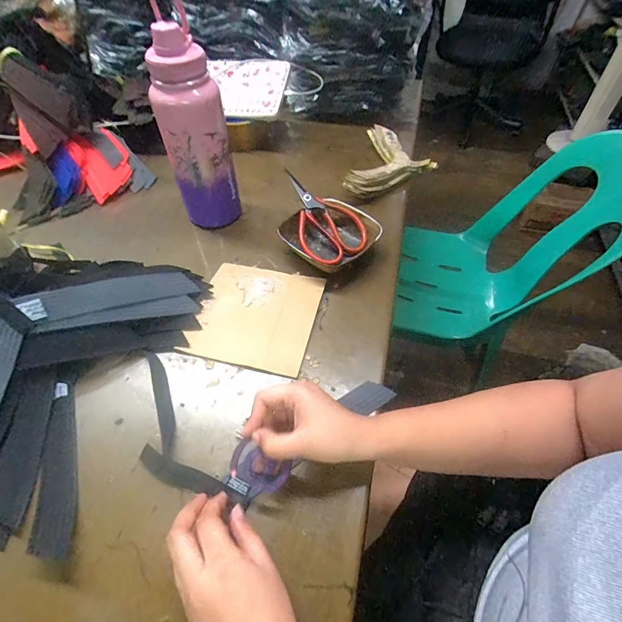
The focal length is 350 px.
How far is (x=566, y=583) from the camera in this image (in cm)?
18.0

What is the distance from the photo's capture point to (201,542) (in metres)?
0.263

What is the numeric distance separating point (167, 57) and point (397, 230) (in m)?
0.415

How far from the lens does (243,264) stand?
1.778ft

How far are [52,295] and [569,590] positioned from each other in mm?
498

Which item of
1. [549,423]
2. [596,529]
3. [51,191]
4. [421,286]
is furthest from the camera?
[421,286]

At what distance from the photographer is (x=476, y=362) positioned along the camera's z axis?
48.85 inches

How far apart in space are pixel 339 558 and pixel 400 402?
993 millimetres

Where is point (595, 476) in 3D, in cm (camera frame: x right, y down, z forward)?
(16.4, 9.6, 20.3)

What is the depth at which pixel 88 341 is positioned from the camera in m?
0.411

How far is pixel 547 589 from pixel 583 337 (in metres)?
1.403

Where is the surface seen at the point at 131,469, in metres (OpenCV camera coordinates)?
(-0.180, 0.159, 0.352)

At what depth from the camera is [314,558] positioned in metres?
0.301

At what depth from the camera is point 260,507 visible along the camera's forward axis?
0.327m

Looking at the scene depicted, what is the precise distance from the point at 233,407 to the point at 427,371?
1.013 meters

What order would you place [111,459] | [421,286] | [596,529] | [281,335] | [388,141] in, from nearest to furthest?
1. [596,529]
2. [111,459]
3. [281,335]
4. [388,141]
5. [421,286]

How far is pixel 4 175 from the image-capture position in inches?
28.32

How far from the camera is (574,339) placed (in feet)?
4.237

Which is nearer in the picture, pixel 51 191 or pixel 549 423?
pixel 549 423

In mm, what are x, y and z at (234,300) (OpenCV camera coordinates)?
(-105, -14, 479)

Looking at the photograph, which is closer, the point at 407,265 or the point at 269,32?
the point at 269,32

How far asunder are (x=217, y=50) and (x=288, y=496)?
0.977m

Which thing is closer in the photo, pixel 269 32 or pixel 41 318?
pixel 41 318
